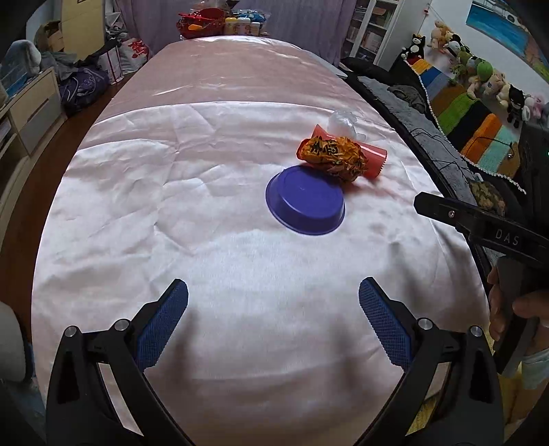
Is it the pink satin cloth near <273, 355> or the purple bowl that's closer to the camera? the pink satin cloth
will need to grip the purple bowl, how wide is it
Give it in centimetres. about 7.5 centimeters
